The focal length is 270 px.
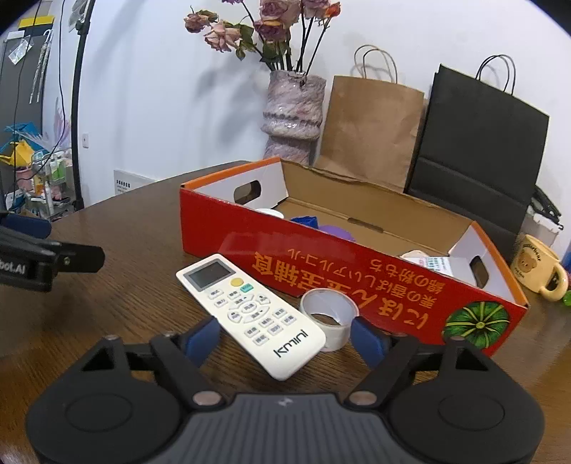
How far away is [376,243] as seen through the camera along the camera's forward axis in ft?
1.162

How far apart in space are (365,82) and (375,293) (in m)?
0.483

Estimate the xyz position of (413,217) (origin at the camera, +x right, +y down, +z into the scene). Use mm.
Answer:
(191, -60, 364)

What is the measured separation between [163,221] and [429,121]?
18.49 inches

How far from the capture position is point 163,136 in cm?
81.1

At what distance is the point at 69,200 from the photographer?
1.242m

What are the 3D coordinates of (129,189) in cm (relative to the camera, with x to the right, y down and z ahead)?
(-69.1, -30.2, 99.1)

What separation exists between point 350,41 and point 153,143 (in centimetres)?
76.4

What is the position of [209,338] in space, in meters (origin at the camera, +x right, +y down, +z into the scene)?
(-0.035, 0.037, 0.114)

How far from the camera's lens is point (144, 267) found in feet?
0.759

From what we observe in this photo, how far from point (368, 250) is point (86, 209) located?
39.7cm

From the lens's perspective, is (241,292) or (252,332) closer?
(252,332)

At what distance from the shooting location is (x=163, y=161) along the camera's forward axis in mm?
855

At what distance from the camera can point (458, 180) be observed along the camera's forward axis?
0.402 m

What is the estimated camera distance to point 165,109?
29.82 inches

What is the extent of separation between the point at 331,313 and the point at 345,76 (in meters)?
0.523

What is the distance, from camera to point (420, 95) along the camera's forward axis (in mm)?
414

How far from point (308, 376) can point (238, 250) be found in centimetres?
12.2

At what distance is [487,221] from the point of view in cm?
39.8

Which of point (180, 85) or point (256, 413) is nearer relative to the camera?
point (256, 413)

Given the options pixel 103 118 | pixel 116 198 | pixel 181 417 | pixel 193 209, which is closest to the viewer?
pixel 181 417

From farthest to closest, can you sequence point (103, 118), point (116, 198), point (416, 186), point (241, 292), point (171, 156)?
point (103, 118), point (171, 156), point (416, 186), point (116, 198), point (241, 292)

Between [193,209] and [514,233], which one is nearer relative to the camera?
[193,209]
